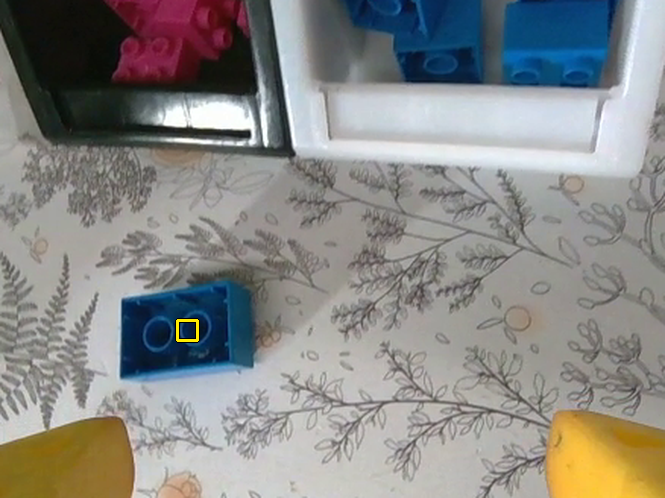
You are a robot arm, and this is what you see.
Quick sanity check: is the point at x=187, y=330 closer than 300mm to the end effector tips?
Yes.
